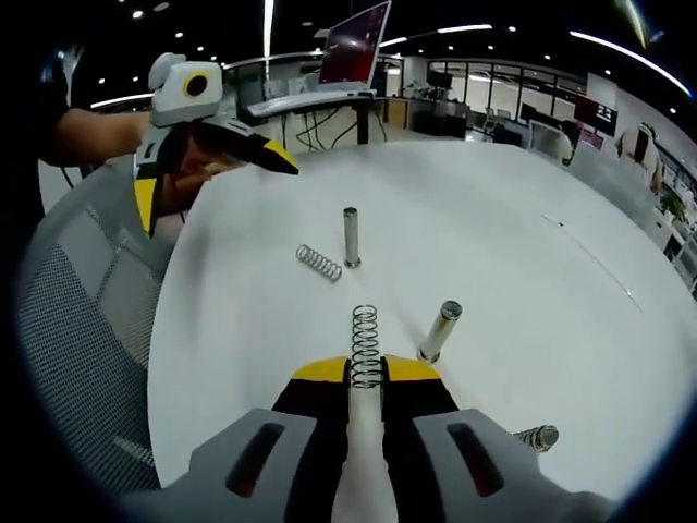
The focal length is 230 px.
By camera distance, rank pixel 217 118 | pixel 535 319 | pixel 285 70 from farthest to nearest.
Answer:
pixel 285 70, pixel 217 118, pixel 535 319

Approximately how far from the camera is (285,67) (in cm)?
390.1

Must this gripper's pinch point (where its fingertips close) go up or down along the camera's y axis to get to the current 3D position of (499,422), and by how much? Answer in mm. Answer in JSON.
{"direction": "down", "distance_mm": 51}

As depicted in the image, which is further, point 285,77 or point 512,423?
point 285,77

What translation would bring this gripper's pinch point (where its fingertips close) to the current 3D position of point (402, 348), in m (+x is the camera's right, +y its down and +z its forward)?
(0.029, 0.005, 0.031)

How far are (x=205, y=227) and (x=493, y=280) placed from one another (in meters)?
0.38

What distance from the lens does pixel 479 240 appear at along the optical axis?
0.26 metres

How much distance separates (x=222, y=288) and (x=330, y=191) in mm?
225

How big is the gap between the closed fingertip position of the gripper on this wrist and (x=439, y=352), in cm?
6.0

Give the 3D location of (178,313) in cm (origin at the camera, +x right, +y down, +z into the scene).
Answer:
(-17.7, 5.6, 17.2)

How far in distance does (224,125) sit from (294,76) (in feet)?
19.28

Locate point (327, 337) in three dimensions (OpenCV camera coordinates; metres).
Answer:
(-0.023, 0.061, 0.165)

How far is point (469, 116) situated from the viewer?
14.174ft

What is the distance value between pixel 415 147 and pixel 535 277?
509 mm

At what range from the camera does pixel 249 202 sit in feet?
1.11

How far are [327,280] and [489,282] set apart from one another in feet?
0.52

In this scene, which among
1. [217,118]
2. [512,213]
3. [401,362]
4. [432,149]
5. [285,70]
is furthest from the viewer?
[285,70]

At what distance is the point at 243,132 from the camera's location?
20.0 centimetres

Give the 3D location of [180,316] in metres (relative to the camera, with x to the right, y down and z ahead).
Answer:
(-0.172, 0.058, 0.170)

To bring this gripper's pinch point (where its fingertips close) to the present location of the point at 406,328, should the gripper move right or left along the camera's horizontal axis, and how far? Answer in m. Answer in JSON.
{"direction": "right", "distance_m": 0.034}

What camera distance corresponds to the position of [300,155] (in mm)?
535

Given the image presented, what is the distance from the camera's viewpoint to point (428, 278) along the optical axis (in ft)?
0.69

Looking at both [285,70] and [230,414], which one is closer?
[230,414]

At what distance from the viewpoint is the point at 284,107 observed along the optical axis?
0.36 metres

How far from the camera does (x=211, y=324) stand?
0.17 meters

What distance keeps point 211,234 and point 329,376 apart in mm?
276

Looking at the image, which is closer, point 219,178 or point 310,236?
point 310,236
